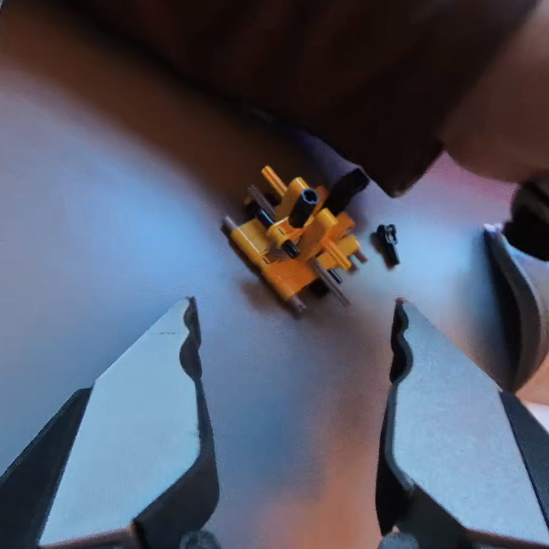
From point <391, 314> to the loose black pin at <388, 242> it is 4 cm.
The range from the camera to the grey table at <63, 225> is 16 cm.
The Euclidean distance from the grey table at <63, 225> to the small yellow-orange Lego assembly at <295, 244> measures 9 cm.
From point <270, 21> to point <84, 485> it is 17 cm.
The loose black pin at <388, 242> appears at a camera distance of 21 cm.
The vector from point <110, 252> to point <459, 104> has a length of 14 cm.
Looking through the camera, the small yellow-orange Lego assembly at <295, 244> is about 17 cm away.
